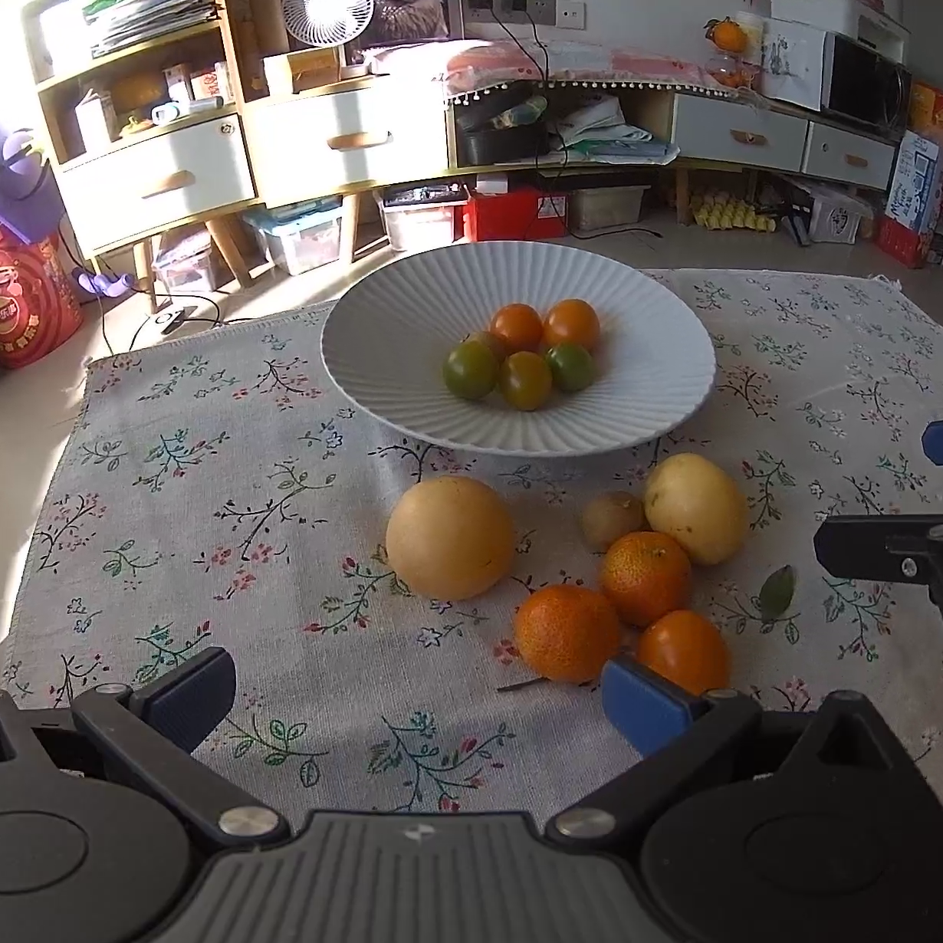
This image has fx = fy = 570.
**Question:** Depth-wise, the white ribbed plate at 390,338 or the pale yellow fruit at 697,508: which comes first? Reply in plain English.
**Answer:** Between the white ribbed plate at 390,338 and the pale yellow fruit at 697,508, the one more in the foreground is the pale yellow fruit.

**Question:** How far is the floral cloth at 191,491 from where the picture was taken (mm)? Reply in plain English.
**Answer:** Looking through the camera, the floral cloth at 191,491 is about 273 mm away.

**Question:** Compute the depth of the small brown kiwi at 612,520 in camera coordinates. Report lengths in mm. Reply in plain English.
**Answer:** Seen from the camera, the small brown kiwi at 612,520 lies at a depth of 223 mm.

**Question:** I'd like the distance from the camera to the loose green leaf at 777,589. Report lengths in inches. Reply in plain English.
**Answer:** Relative to the camera, the loose green leaf at 777,589 sits at a depth of 8.3 in.

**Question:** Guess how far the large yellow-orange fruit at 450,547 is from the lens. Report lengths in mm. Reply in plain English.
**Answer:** In camera coordinates, the large yellow-orange fruit at 450,547 has a depth of 208 mm.

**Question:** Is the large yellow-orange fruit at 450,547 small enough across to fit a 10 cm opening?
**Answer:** Yep

